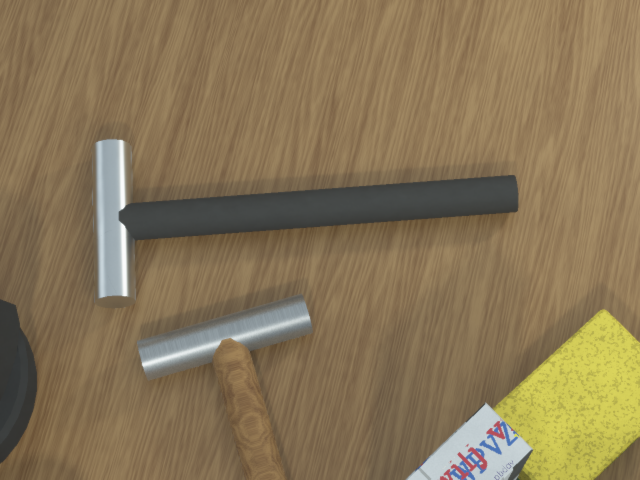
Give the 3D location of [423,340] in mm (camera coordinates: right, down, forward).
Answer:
(67, 65, 935)

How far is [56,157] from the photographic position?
0.985 m

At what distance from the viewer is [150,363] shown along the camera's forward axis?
0.908m

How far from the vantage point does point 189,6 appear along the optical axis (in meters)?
1.024

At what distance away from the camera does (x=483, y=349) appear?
3.059ft

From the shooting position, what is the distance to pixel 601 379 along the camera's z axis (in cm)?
88.9

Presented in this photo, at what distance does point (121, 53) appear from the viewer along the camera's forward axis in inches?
39.83

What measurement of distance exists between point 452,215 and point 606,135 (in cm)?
12.6

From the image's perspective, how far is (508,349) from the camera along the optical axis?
932 millimetres

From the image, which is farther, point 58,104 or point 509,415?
point 58,104

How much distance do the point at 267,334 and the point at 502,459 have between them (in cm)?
22.7

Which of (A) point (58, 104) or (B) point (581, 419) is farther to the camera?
(A) point (58, 104)

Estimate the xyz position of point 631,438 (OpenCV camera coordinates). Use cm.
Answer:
(19.0, 12.1, 87.6)

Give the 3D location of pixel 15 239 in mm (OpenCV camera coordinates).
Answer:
(-205, 0, 965)

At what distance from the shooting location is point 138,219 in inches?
37.05

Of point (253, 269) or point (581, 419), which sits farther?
point (253, 269)

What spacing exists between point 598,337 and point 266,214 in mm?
228

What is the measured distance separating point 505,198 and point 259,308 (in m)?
0.177

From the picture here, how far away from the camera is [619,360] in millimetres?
893

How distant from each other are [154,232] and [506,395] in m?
0.253

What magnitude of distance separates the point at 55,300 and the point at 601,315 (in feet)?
1.165
